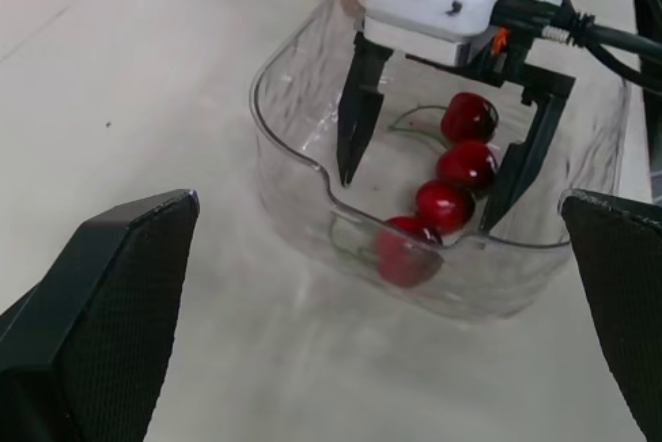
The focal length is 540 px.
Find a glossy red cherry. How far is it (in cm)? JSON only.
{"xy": [471, 119], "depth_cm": 29.4}
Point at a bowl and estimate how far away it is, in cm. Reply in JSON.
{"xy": [332, 229], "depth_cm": 23.7}
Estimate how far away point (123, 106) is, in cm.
30.5
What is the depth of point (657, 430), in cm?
7.2
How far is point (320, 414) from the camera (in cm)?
20.8
